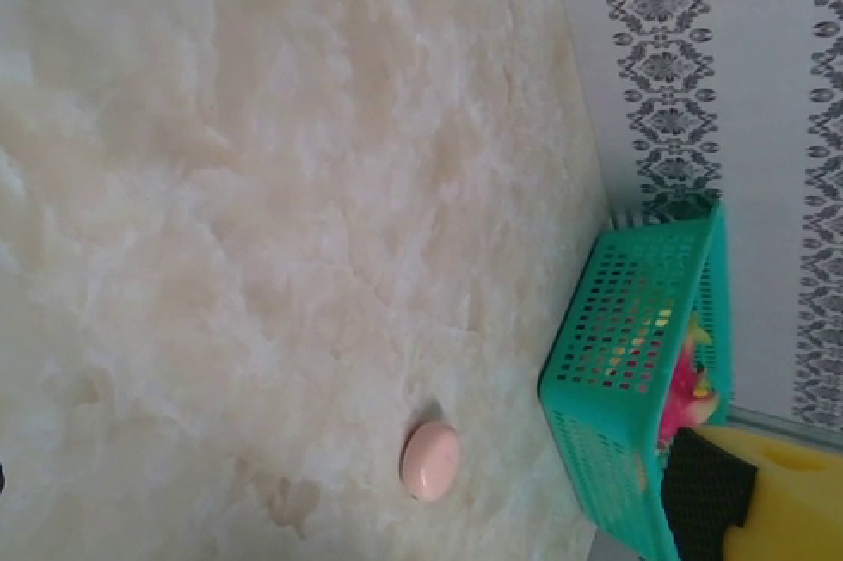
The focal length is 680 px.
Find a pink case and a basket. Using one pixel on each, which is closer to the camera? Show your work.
Pink case: at (429, 462), depth ≈ 41.0 cm
Basket: at (630, 358), depth ≈ 54.9 cm
Comparison: 41.0 < 54.9
Answer: pink case
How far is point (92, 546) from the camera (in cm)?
24.7
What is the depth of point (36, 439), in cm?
22.6
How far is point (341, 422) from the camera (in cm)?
36.3
